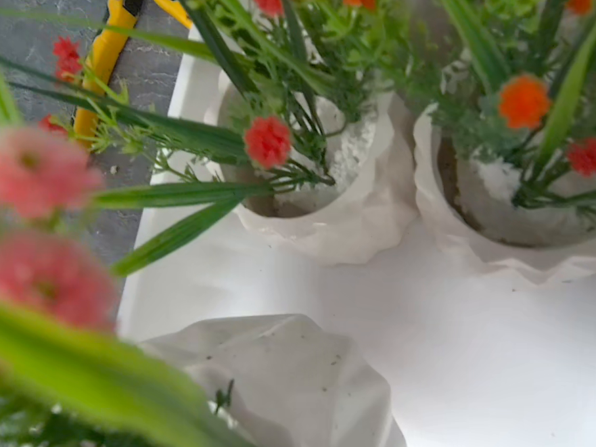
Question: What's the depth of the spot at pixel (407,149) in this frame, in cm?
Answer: The depth is 19.5 centimetres.

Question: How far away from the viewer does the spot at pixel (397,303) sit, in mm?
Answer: Looks like 236 millimetres.

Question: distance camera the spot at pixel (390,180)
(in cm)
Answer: I'd say 19.2 centimetres.

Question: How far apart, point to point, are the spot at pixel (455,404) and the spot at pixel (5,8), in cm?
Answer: About 44.0 centimetres, straight-line.

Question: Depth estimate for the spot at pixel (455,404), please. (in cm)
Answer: That's 21.5 centimetres.

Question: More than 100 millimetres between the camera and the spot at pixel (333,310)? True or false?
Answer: true

